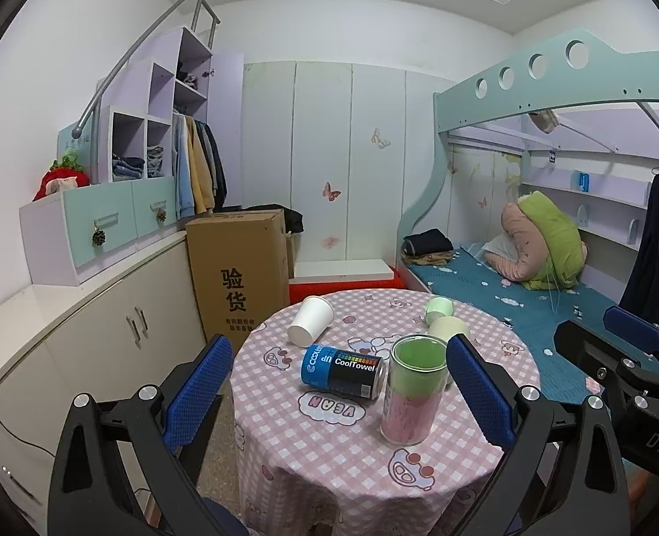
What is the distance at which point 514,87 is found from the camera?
79.0cm

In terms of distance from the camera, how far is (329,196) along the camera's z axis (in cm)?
181.3

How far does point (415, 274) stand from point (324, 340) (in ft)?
4.095

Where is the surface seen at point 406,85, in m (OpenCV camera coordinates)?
(0.545, -1.306, 1.570)

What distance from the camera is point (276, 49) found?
55.84 inches

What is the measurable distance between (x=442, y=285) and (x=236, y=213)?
118.6 centimetres

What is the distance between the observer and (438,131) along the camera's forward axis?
163.9cm

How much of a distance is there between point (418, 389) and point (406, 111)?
191.2 centimetres

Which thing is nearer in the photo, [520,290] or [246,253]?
[246,253]

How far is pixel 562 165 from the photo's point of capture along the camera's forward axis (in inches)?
52.71

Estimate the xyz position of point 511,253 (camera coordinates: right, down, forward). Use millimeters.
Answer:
(1165, -88, 1453)

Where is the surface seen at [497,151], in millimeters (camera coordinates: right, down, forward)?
(1351, -932, 1739)

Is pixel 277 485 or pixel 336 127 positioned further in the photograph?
pixel 336 127

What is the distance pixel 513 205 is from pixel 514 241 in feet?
0.869

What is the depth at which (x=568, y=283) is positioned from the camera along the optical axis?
3.820 ft

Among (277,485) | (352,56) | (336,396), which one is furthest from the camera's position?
(352,56)

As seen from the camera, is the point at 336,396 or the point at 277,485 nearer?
the point at 277,485

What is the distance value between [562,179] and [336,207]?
174.2 centimetres

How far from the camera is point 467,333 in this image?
1.330ft

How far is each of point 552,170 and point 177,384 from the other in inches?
93.25

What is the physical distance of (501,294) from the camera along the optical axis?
4.148 feet

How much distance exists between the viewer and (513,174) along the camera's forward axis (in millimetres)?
1807

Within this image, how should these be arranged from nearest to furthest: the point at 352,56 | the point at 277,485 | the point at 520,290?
the point at 277,485 < the point at 520,290 < the point at 352,56
